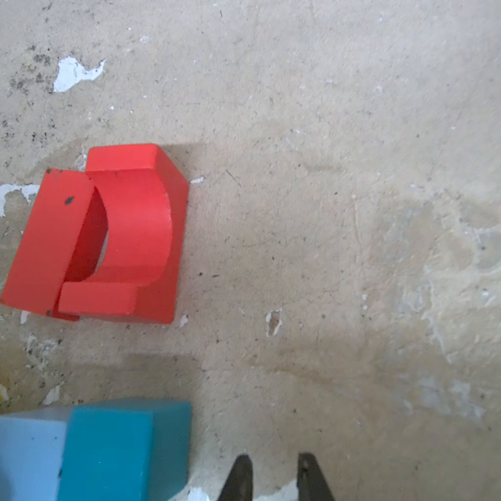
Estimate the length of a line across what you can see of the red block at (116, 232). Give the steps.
Physical size ≈ 7.0 cm
Edges: (28, 222), (182, 240)
Size in the image = sqrt((182 - 28)^2 + (240 - 222)^2) = 155 px
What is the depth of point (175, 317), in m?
0.138
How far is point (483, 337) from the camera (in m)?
0.115
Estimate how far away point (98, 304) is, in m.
0.113
